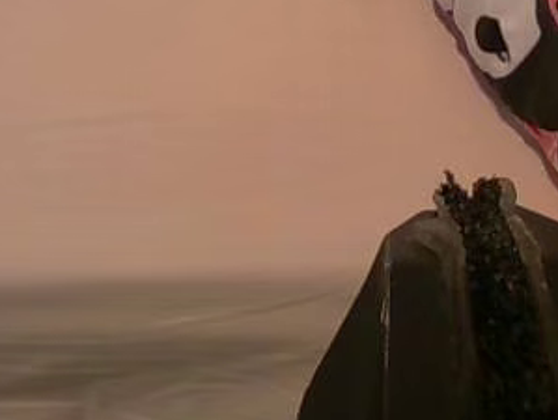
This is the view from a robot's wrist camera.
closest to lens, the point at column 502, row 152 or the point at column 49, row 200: the point at column 502, row 152
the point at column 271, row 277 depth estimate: 35 cm
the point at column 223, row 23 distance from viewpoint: 40 cm
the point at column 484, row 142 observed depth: 33 cm
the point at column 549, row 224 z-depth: 9 cm
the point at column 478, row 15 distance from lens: 32 cm
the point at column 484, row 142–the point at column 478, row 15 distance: 6 cm
